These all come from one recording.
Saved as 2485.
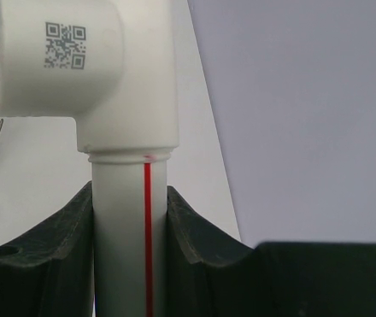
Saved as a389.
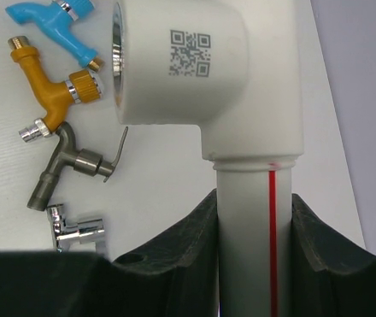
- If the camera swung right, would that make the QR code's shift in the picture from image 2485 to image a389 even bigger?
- No.
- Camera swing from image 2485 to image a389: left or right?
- Left.
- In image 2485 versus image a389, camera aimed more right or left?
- Right.
